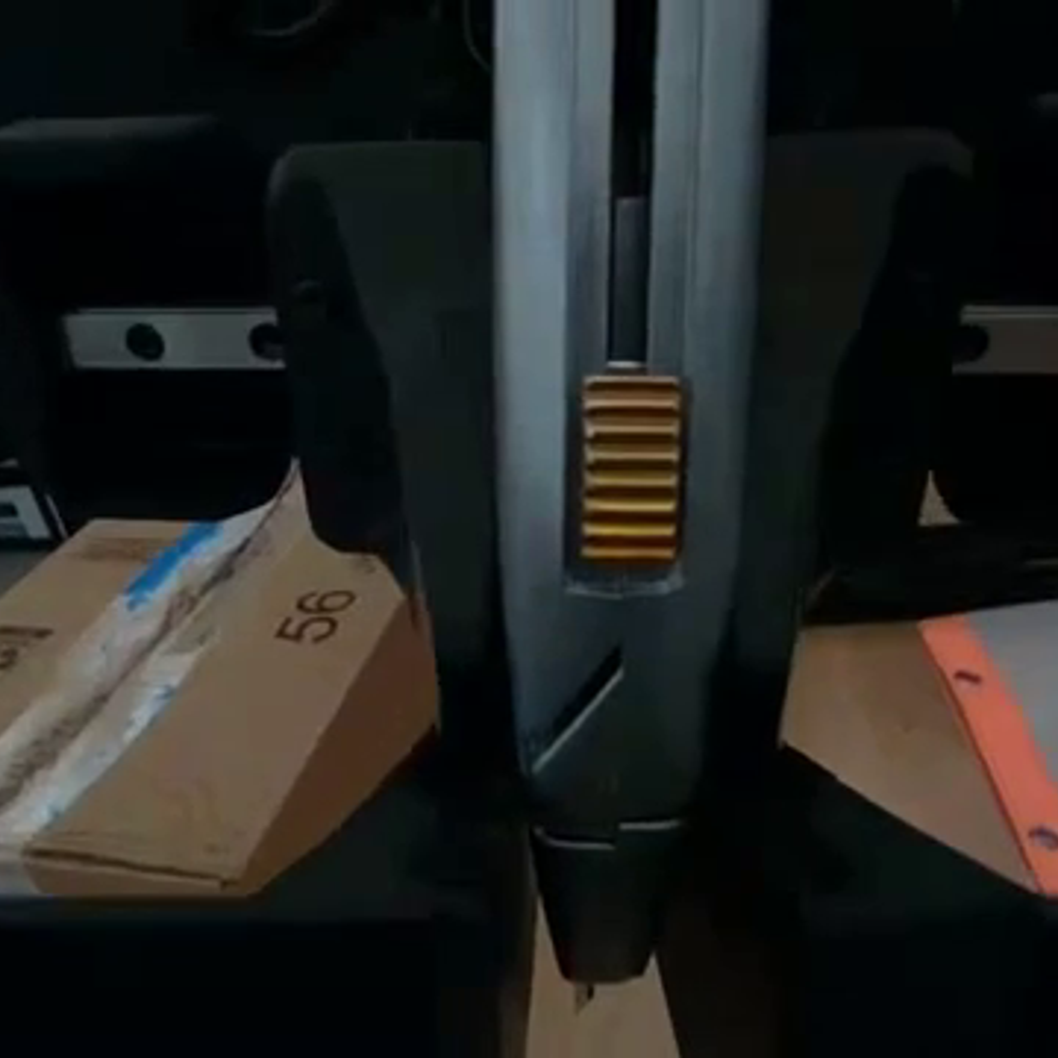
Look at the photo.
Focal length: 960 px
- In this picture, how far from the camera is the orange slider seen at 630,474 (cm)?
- roughly 7.2 centimetres
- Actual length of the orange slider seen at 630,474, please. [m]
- roughly 0.015 metres
